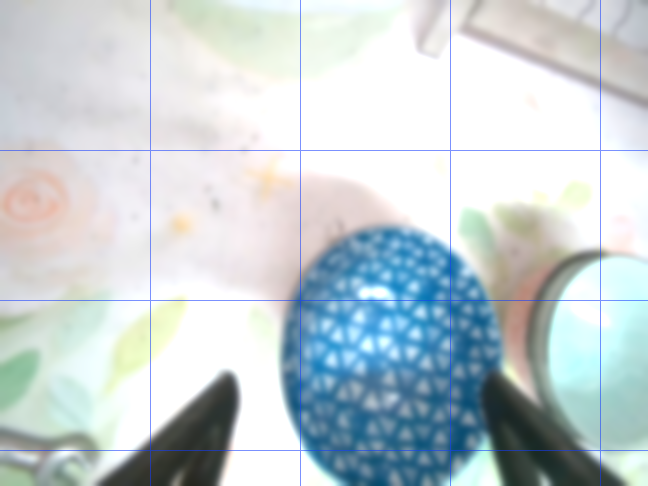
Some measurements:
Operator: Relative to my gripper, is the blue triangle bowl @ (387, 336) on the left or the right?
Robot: I'd say right.
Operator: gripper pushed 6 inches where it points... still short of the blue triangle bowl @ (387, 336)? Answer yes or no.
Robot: no
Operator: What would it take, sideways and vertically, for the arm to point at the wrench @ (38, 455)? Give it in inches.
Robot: The offset is 7.1 inches left and 3.3 inches down.
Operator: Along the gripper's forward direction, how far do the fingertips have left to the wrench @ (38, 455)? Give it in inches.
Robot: 1.0 inches along the approach axis.
